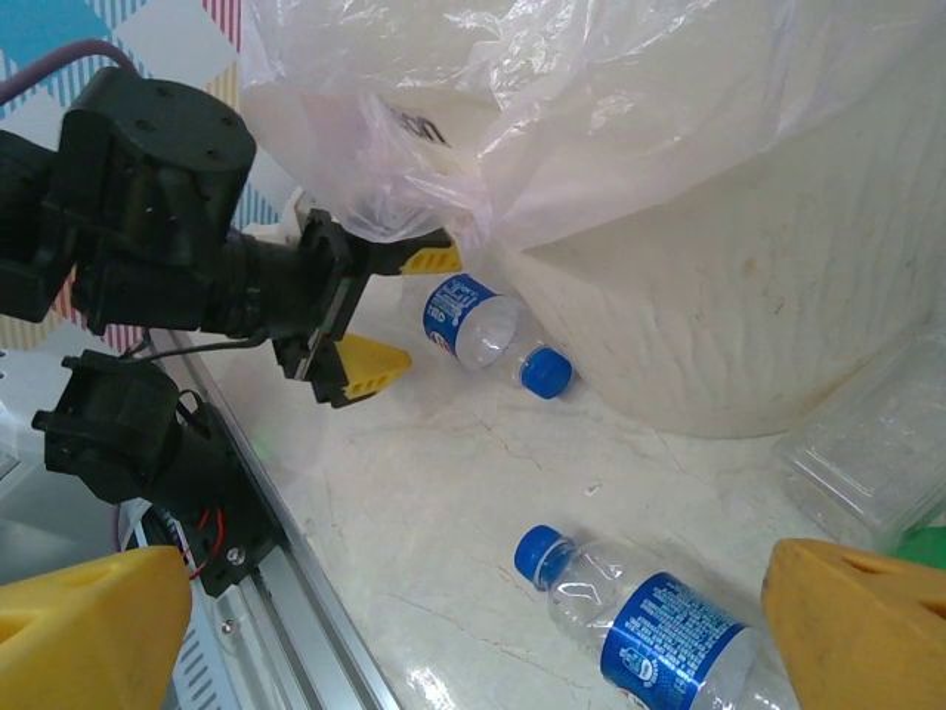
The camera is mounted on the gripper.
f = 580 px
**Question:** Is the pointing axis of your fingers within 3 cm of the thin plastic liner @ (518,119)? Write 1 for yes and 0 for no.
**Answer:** 0

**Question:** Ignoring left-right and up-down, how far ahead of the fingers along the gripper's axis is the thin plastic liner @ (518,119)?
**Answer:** 6.6 cm

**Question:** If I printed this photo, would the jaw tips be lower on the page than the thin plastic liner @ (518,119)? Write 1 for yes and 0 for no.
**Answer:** 1

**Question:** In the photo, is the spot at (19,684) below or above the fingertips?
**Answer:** below

